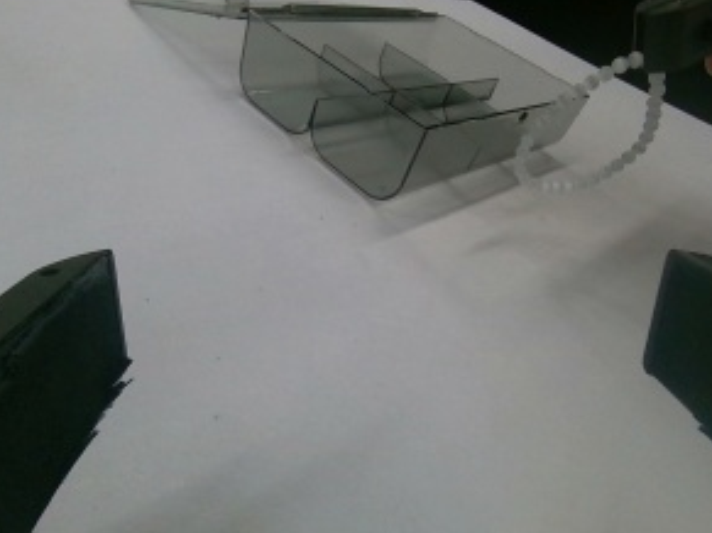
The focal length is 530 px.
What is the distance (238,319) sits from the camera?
0.173 m

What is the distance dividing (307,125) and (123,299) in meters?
0.139

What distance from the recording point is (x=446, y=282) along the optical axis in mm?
225

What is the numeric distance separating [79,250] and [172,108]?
11.5 centimetres

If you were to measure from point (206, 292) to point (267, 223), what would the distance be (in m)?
0.049

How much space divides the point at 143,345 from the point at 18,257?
0.051m

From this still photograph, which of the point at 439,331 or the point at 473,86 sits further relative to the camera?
the point at 473,86

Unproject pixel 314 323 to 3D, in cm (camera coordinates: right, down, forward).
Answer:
(-1.5, 2.0, 18.3)

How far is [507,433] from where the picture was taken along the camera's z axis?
17.5 centimetres

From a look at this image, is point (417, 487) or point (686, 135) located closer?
point (417, 487)

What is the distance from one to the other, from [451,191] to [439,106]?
82 millimetres

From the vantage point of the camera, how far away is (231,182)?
0.229 meters

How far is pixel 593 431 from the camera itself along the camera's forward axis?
0.188 meters

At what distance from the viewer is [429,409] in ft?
0.564

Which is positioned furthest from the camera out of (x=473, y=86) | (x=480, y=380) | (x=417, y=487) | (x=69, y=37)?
(x=473, y=86)

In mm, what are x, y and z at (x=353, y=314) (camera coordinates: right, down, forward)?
(-1, 17, 192)

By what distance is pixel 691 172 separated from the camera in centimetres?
43.5

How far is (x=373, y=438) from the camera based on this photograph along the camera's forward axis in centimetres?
15.7

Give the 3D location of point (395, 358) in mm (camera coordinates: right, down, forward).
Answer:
(13, 31, 183)

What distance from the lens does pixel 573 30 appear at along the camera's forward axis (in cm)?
102.3

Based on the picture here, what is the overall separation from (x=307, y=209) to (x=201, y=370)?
98 millimetres

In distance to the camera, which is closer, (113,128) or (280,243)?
(280,243)

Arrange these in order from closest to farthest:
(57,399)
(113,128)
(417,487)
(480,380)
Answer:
(57,399) → (417,487) → (480,380) → (113,128)
